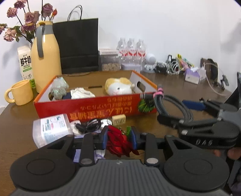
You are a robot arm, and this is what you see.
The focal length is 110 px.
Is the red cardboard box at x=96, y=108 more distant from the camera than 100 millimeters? Yes
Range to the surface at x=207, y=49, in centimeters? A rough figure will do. Around 88 centimeters
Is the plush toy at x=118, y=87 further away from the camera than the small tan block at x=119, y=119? Yes
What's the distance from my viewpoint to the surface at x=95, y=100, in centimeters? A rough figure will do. Around 24 centimeters
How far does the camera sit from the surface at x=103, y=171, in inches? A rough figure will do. Around 2 inches
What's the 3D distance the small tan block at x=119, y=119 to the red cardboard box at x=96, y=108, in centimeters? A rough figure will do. Around 6 centimeters
